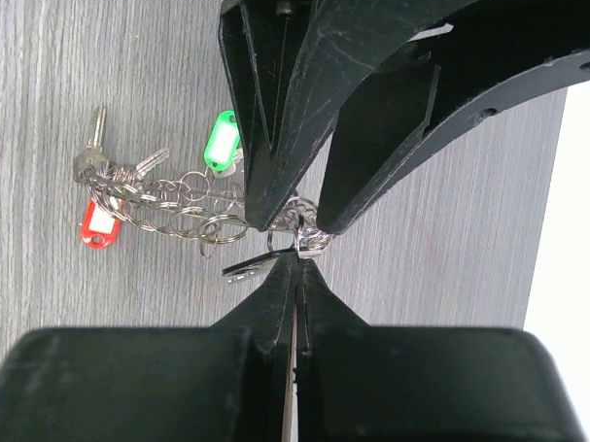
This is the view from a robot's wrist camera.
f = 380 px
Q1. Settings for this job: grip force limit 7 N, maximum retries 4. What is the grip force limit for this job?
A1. 7 N

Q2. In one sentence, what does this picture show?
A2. A black gripper reaches over a tangle of metal rings and keys with colored tags on a grey wood-grain surface.

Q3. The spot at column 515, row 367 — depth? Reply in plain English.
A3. The z-distance from the camera to the spot at column 515, row 367 is 32 millimeters.

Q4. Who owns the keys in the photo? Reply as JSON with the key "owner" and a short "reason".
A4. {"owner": null, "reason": "The photo can't show who owns the keys."}

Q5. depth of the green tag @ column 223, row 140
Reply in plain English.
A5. The picture puts the green tag @ column 223, row 140 at a depth of 294 millimeters.

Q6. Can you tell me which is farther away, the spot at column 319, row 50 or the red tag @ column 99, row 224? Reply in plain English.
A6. Of the spot at column 319, row 50 and the red tag @ column 99, row 224, the one with the larger depth is the red tag @ column 99, row 224.

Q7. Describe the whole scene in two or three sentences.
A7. Keys and a tangle of silver-colored metal rings lie on a grey surface with a wood-like grain, along with a red tag and a green tag. Black gripper parts come in from the top and bottom of the view and meet near the rings. A plain white area is visible along the right side.

